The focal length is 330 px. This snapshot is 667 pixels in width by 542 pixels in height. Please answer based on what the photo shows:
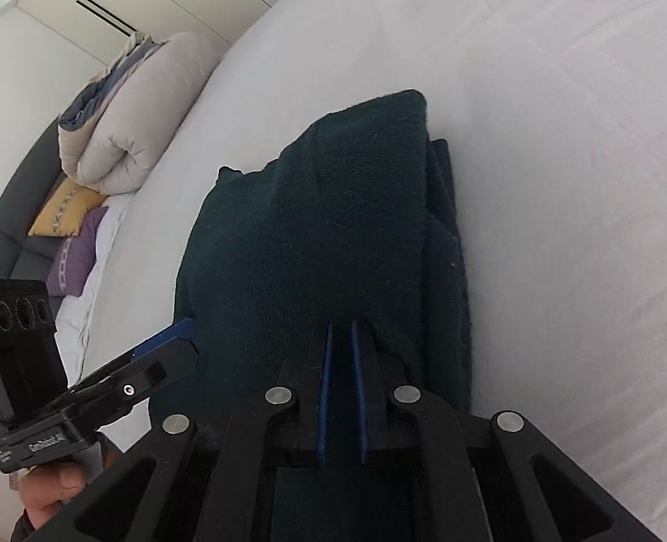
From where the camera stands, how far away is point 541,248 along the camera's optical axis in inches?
5.20

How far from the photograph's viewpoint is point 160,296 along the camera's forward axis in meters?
0.419

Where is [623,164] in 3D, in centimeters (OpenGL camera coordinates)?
(14.0, 4.9, -11.0)

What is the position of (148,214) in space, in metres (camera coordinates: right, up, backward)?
(-0.438, 0.125, -0.694)

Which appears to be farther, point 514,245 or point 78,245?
point 78,245

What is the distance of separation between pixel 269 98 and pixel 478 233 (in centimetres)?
39.7

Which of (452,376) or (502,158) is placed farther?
(502,158)

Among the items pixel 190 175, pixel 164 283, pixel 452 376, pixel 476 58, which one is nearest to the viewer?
pixel 452 376

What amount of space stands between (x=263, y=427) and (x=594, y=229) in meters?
0.151

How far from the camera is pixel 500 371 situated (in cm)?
12.7

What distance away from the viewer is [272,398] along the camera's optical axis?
8.4cm

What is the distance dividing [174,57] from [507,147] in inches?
51.36

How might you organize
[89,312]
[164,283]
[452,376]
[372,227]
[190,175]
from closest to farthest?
[452,376], [372,227], [164,283], [190,175], [89,312]

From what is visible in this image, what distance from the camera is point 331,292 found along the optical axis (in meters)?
0.161

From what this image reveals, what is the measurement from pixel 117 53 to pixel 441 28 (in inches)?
93.07

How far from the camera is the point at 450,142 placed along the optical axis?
19.0 cm

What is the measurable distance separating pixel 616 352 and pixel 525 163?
0.353ft

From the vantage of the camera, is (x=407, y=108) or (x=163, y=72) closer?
(x=407, y=108)

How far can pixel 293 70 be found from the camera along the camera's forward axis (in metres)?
0.426

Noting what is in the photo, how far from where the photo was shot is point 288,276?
173 millimetres

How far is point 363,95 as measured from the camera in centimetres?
27.5

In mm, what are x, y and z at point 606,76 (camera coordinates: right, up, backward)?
(162, 112, -122)

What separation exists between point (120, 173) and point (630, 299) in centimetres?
136.3
